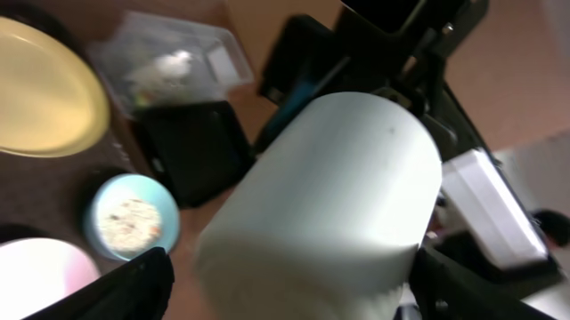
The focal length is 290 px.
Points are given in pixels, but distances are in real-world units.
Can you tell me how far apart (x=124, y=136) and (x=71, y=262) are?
21.5 centimetres

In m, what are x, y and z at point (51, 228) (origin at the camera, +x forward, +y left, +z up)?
(0.334, 0.276, -0.080)

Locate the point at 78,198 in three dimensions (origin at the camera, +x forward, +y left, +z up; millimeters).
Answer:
(372, 270, -50)

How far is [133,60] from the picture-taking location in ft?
1.568

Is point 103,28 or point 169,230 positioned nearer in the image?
point 169,230

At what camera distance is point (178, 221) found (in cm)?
47.3

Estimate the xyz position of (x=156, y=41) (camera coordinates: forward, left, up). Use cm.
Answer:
(54.8, 25.0, 22.8)

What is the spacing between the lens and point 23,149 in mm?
337

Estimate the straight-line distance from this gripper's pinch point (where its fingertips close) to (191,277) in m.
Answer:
0.448

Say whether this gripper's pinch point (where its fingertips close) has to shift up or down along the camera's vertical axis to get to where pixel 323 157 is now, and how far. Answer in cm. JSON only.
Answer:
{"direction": "up", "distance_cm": 3.5}

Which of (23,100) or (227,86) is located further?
(227,86)

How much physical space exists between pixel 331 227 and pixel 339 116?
41 mm

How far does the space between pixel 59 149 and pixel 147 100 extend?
16.1 cm

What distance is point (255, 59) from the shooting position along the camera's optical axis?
98.9 cm

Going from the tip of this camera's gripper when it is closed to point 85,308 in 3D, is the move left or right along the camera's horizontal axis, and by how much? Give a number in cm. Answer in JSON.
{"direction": "left", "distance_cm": 4.0}

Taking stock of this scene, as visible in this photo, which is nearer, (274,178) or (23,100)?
(274,178)

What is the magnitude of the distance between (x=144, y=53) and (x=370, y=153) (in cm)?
52.0

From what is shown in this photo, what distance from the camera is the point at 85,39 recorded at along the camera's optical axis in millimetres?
462

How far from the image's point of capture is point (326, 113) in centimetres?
10.4

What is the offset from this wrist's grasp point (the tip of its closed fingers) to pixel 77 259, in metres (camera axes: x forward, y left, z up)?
(0.214, 0.225, -0.073)

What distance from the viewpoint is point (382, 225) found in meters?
0.082

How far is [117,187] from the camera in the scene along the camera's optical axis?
1.343 feet

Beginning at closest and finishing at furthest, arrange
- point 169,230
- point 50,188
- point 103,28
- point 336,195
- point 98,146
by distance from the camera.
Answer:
point 336,195
point 50,188
point 98,146
point 169,230
point 103,28

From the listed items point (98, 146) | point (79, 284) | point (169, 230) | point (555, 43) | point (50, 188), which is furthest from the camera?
point (555, 43)

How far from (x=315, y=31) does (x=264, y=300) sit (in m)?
0.143

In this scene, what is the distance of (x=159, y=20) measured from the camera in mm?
491

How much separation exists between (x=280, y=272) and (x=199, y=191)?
509mm
